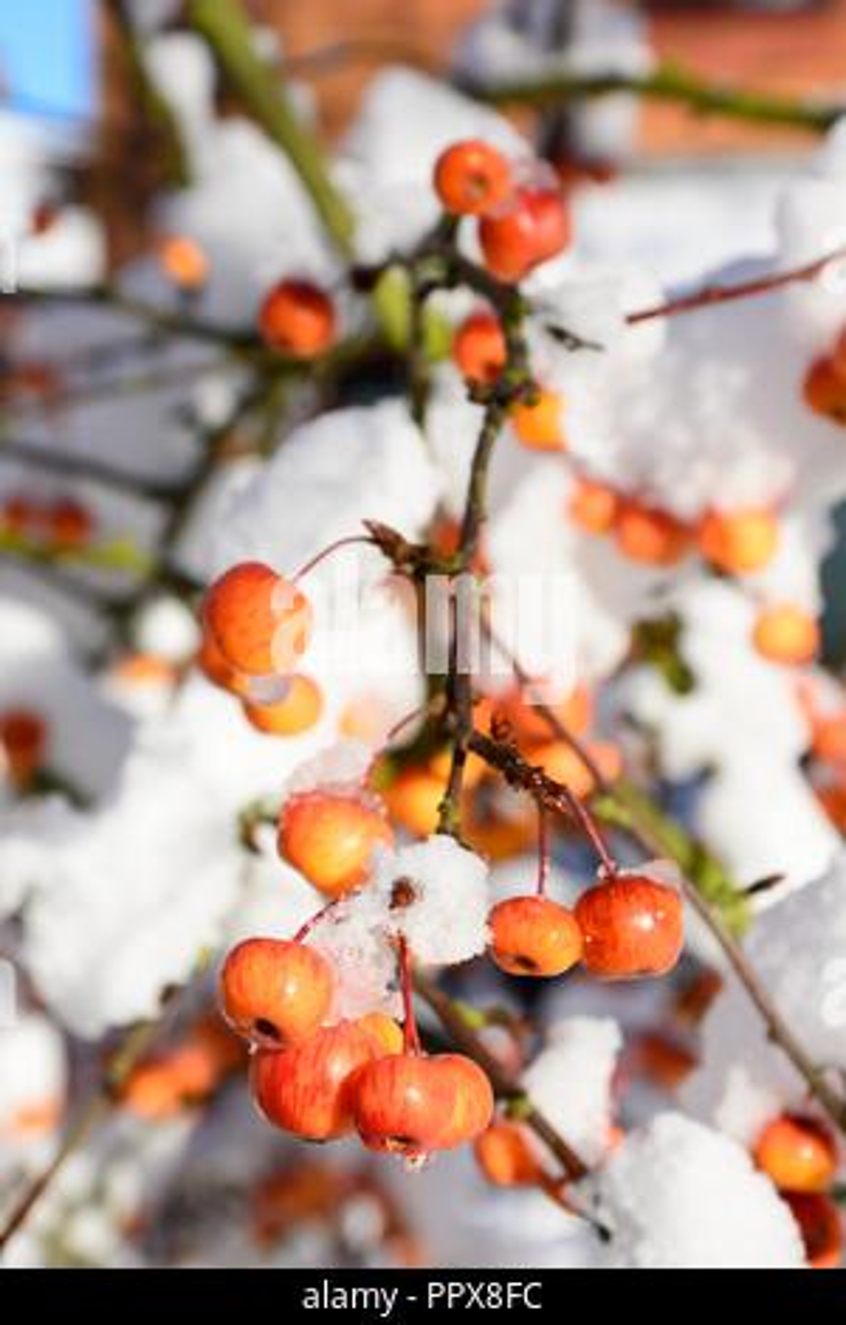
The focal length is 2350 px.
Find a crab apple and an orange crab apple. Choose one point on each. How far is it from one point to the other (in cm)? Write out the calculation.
Crab apple: pixel (421, 1103), depth: about 41.7 cm
Orange crab apple: pixel (314, 1081), depth: about 42.9 cm
Difference in the image plane: about 2.0 cm
Depth difference = 42.9 - 41.7 = 1.2 cm
Distance = sqrt(difference in the image plane^2 + depth difference^2) = sqrt(2.0^2 + 1.2^2) = 2.3 cm
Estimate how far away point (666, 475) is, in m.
0.613
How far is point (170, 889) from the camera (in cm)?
63.9
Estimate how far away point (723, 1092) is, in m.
0.540
